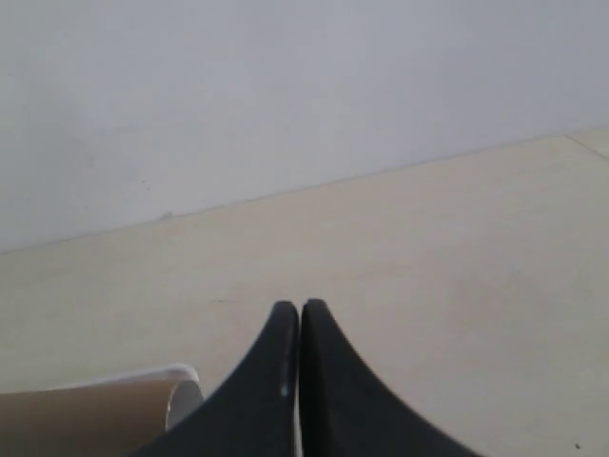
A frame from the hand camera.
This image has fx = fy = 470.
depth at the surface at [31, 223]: 27.5 in.
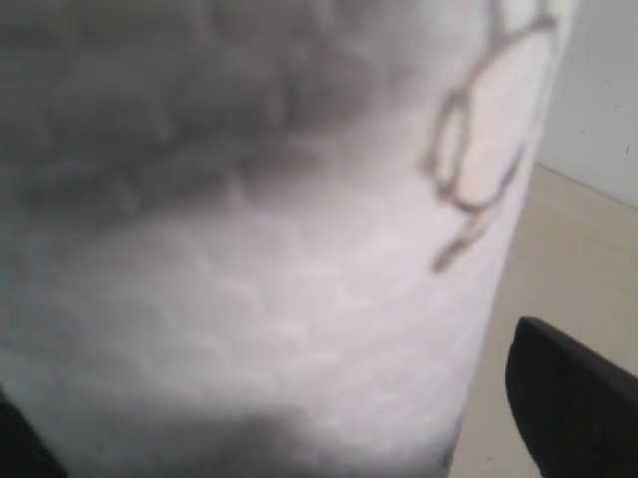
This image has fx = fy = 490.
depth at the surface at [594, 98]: 15.2 in.
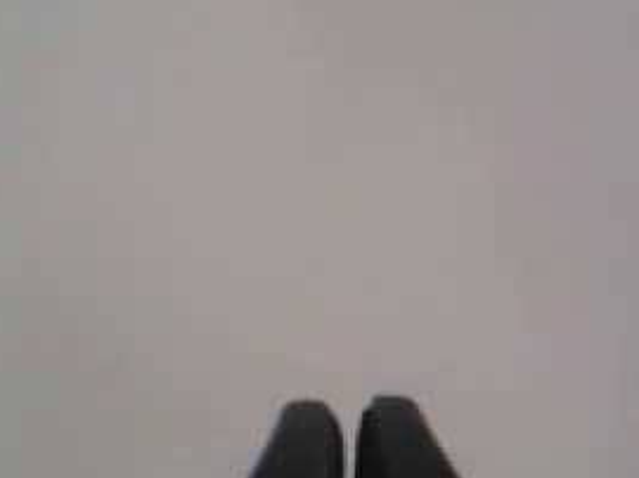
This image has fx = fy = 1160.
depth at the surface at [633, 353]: 22.1 in.
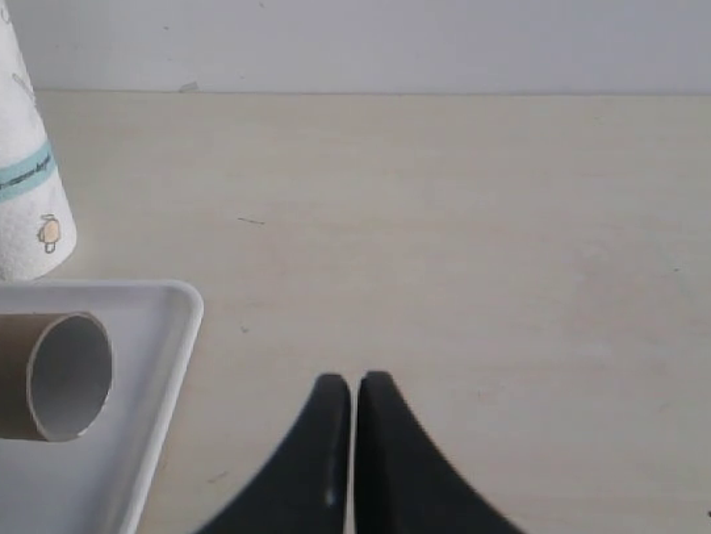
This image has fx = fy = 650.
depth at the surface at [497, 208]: 19.0 in.
